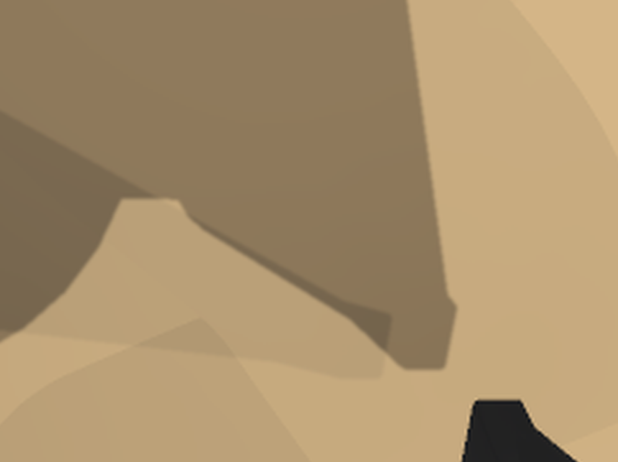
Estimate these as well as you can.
Input: If you stretched a string from point (72, 126) straight to point (182, 279), how long would it be?
Output: Best guess: 0.9 in.
Input: Say how far point (430, 345) is from point (532, 118).
Output: About 1.2 in.
Input: Where along the depth axis is point (532, 118), counting from the camera?
Output: 3.6 in from the camera.
Input: Could you estimate how far point (182, 279) is from the camera?
Output: 3.8 in.
